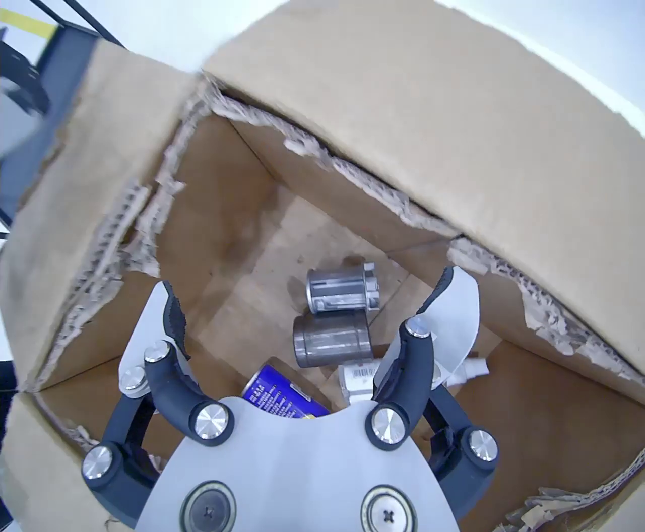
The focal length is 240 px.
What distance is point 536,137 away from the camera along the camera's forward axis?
0.099 metres

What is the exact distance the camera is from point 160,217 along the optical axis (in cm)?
14.6

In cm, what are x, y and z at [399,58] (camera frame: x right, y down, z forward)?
(4.6, -9.8, 11.0)

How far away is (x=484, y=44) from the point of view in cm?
10.6

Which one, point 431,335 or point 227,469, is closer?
point 227,469

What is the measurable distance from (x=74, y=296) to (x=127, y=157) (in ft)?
0.277

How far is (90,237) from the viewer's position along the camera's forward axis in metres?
0.134

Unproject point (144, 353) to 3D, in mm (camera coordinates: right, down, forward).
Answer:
(-56, 33, 85)

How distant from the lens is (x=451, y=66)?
106 millimetres

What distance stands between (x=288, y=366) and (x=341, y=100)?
25.5 centimetres

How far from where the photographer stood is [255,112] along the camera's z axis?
0.122m

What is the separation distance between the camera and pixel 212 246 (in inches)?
9.33

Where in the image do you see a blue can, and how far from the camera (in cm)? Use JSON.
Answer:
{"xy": [281, 395], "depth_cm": 22.8}

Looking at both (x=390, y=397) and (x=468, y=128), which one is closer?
(x=390, y=397)

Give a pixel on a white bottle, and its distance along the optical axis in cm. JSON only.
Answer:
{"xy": [361, 377], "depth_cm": 22.0}

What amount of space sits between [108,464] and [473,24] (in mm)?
225

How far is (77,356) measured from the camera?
0.162 metres

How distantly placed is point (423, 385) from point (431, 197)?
7.6 centimetres
